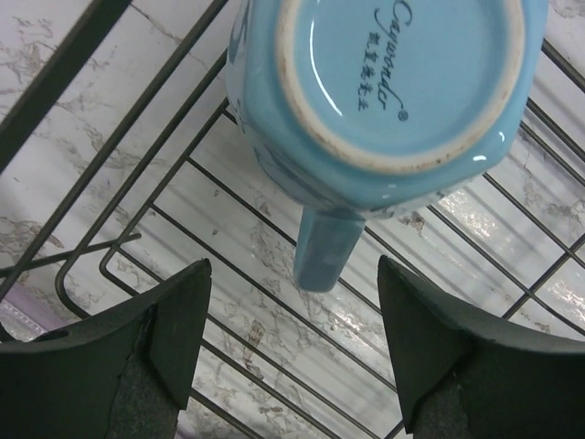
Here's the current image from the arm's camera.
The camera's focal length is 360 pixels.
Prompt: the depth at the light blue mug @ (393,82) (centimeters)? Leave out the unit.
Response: 6.9

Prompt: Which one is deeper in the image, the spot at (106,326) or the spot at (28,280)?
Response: spot at (28,280)

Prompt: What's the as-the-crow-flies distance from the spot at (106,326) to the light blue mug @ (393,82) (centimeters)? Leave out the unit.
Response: 8.0

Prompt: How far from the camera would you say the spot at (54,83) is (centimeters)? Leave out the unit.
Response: 8.8

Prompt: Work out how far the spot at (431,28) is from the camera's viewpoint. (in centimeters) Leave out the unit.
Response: 6.7

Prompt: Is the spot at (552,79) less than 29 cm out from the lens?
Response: yes

